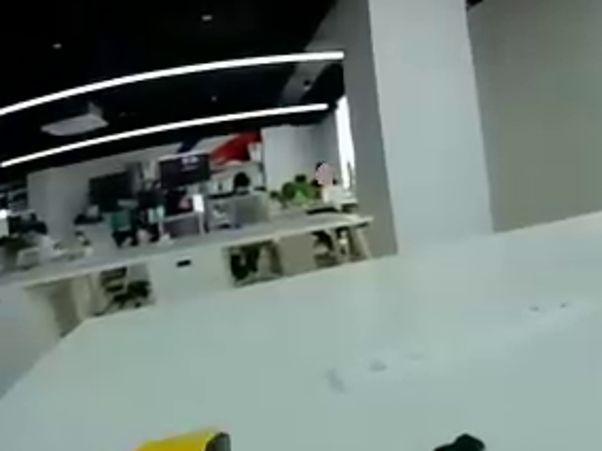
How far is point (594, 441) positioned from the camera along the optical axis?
204 mm

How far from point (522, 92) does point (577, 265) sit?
3.20m

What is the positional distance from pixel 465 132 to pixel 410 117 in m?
0.45

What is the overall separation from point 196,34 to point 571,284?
4.90 m

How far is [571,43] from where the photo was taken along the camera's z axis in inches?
102.22

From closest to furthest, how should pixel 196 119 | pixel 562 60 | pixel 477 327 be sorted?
1. pixel 477 327
2. pixel 562 60
3. pixel 196 119

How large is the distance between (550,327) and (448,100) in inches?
115.43

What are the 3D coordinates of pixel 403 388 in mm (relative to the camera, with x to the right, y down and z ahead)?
(79, 136, 351)

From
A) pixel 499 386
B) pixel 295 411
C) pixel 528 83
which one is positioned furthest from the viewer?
pixel 528 83

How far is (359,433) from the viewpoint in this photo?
0.982ft

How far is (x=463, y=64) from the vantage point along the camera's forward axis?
3.02 metres

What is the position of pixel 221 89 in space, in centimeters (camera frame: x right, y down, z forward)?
(-114.5, -175.7, 580.6)

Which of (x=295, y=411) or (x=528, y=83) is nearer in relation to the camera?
(x=295, y=411)

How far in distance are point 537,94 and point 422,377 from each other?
338.9cm

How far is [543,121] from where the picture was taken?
303.2cm

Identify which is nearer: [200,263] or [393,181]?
[200,263]

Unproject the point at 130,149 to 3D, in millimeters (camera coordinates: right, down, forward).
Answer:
(-2399, -989, 5808)

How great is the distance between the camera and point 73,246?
9.469 feet

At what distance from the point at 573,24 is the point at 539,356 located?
317.3 cm

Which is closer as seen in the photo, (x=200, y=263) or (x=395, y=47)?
(x=200, y=263)

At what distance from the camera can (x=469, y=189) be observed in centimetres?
309.6

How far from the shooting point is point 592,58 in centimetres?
242.6

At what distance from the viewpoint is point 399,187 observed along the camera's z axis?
302.0cm
